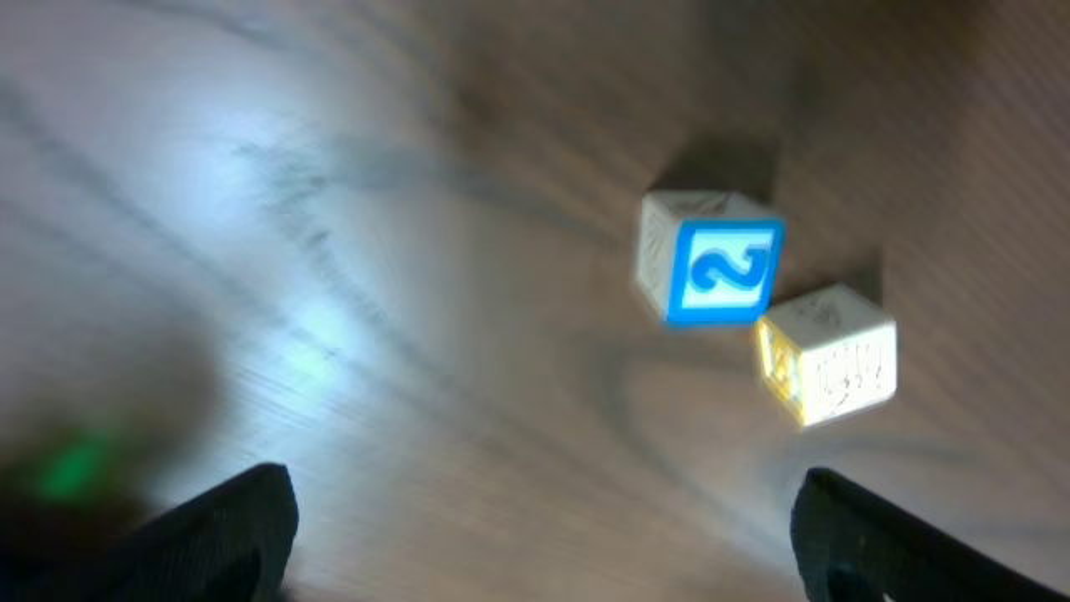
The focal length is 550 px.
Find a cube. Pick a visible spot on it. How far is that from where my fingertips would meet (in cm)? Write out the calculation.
Where the fingertips would meet: pixel (533, 493), depth ≈ 9.5 cm
Cube: pixel (711, 234), depth ≈ 13.6 cm
Forward = object depth - fingertip depth = 13.6 - 9.5 = 4.1 cm
Right of the fingertips ≈ 4.4 cm
Down from the fingertips ≈ -5.0 cm
Straight-line distance = √(forward² + right² + down²) = √(4.1² + 4.4² + (-5.0)²) = 7.8 cm
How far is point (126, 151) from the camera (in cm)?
13.9
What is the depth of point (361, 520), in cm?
20.5
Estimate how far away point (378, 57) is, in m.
0.137
